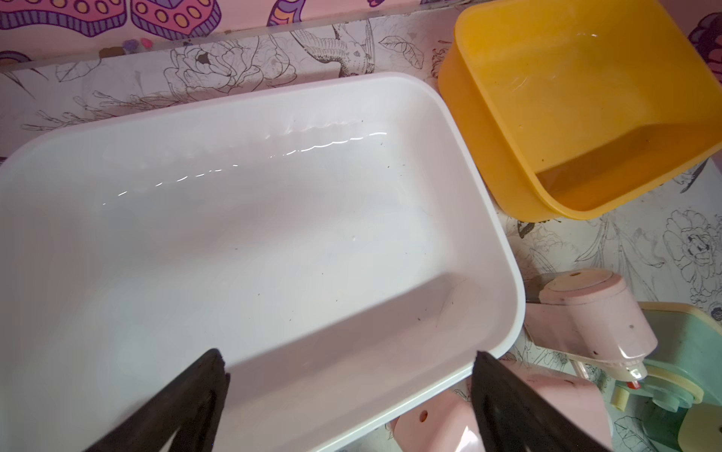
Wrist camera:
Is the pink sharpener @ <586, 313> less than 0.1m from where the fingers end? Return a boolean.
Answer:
false
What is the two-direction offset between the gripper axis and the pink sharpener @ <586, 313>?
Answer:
0.196m right and 0.069m down
